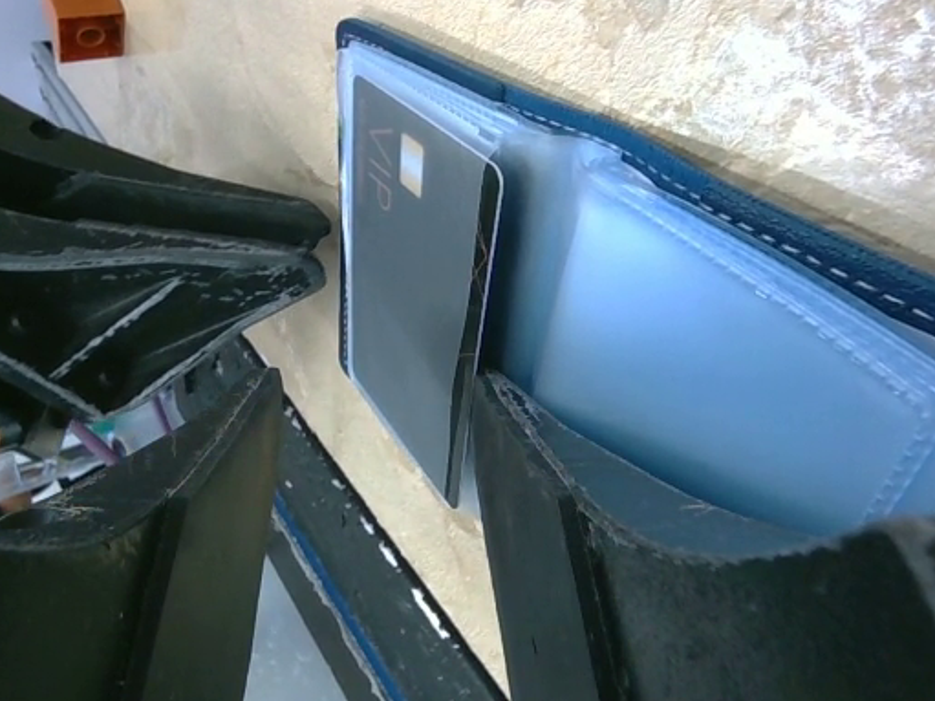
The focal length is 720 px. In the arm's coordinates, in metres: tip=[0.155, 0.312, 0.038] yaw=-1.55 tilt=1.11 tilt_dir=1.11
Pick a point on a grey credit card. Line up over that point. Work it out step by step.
Grey credit card: at (423, 194)
Spot straight below the gripper: (429, 367)
Error right in the picture ≈ 0.000 m
Error up in the picture ≈ 0.038 m
Picture right, in the arm's axes = (cos(yaw), sin(yaw)) = (cos(-1.55), sin(-1.55)) = (0.021, -1.000)
Picture up, in the arm's axes = (-sin(yaw), cos(yaw)) = (1.000, 0.021)
Move = error right × picture right + error up × picture up = 0.000 × (0.021, -1.000) + 0.038 × (1.000, 0.021) = (0.038, 0.001) m
Target = tip + move = (0.155, 0.312) + (0.038, 0.001) = (0.193, 0.313) m
Distance to move = √(0.038² + 0.001²) = 0.038 m
Lined up to begin with (within 0.02 m)? 0.038 ≥ 0.02, so no
